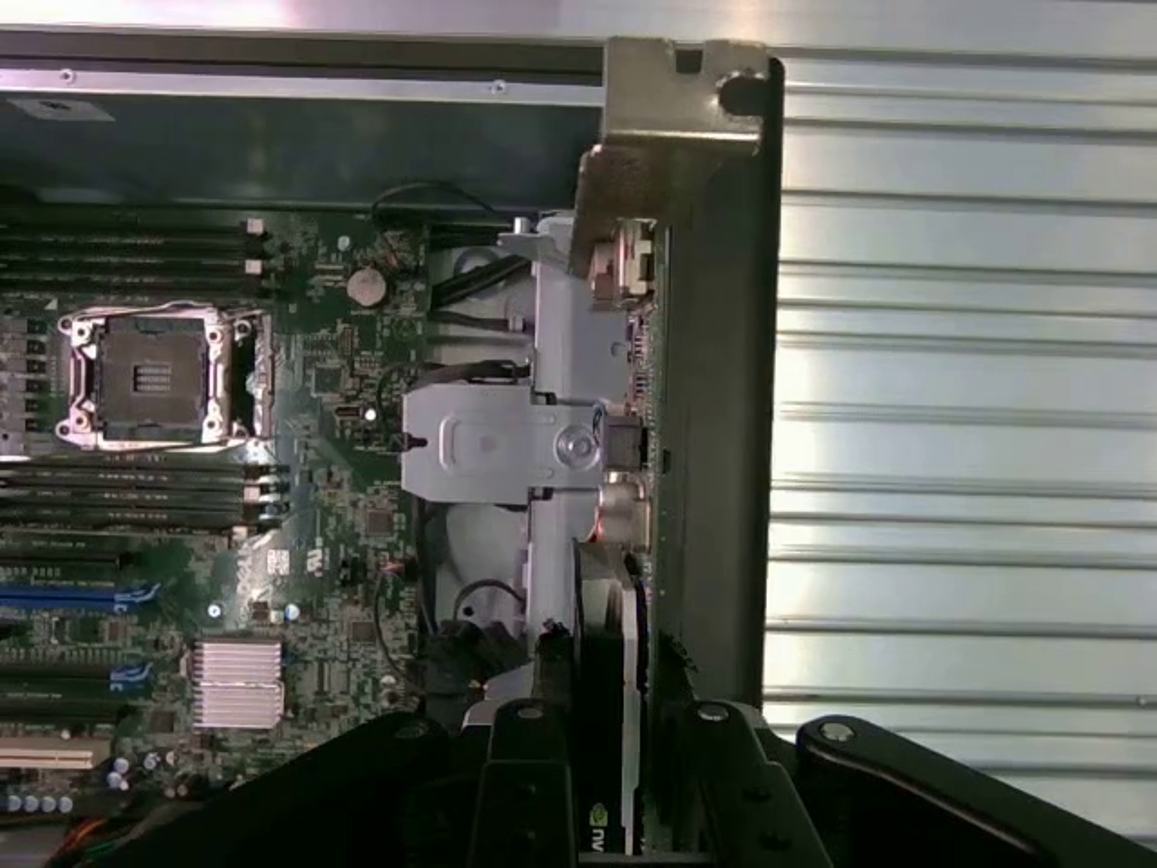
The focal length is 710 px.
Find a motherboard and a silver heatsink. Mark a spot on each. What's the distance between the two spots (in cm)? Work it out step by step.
Motherboard: pixel (206, 366), depth ≈ 37.1 cm
Silver heatsink: pixel (239, 695), depth ≈ 37.1 cm
Difference in the image plane ≈ 17.4 cm
Depth difference = 37.1 - 37.1 = 0.0 cm
Total distance = sqrt(difference in the image plane^2 + depth difference^2) = sqrt(17.4^2 + 0.0^2) = 17.4 cm
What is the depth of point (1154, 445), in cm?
36.7
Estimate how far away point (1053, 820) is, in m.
0.08
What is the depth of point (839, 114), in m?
0.37
